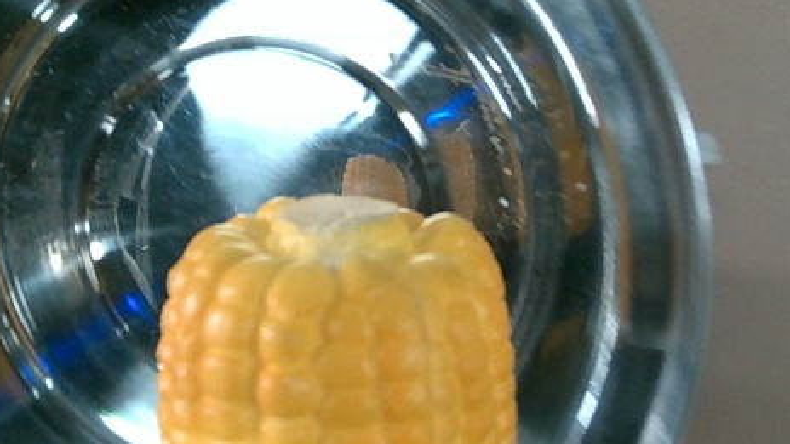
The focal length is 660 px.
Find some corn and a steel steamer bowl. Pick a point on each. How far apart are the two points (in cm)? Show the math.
Corn: at (337, 410), depth: about 7.6 cm
Steel steamer bowl: at (167, 5), depth: about 21.8 cm
Gap in the image plane: about 11.4 cm
Depth gap = 21.8 - 7.6 = 14.2 cm
Distance = sqrt(gap in the image plane^2 + depth gap^2) = sqrt(11.4^2 + 14.2^2) = 18.2 cm
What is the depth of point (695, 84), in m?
0.275
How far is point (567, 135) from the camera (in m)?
0.171
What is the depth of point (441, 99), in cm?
22.1
